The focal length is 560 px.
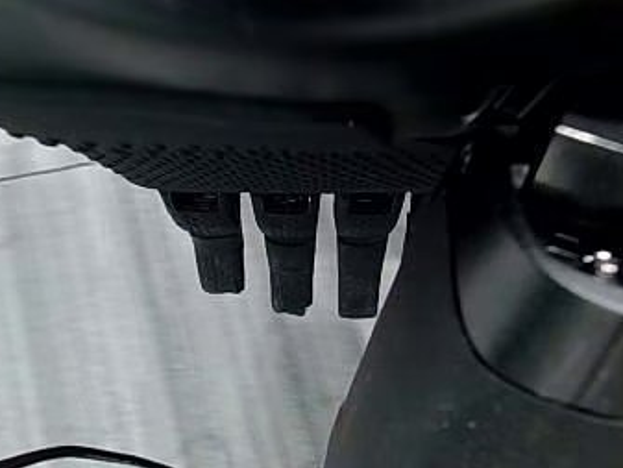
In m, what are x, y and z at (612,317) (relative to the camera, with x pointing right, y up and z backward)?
(0.029, -0.008, -0.053)

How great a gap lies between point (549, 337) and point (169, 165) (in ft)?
0.174

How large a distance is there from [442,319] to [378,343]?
18 millimetres

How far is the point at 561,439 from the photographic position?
62mm

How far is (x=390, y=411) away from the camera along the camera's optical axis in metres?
0.075

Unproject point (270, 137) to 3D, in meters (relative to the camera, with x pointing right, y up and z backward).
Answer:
(-0.005, 0.011, -0.068)

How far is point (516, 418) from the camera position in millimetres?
62

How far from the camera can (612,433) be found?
6.0 centimetres

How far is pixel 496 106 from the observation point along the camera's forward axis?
0.200 feet

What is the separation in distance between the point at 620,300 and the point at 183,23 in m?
0.049

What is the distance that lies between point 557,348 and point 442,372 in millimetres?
15

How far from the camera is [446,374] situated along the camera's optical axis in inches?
2.58

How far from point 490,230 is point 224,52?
32 millimetres

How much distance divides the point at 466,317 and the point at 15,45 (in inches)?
2.15

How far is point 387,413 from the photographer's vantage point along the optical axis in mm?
76

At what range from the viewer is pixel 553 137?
0.183 feet

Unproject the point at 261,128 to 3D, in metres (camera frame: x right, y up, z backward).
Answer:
(-0.006, 0.012, -0.065)

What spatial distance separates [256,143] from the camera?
0.070 metres
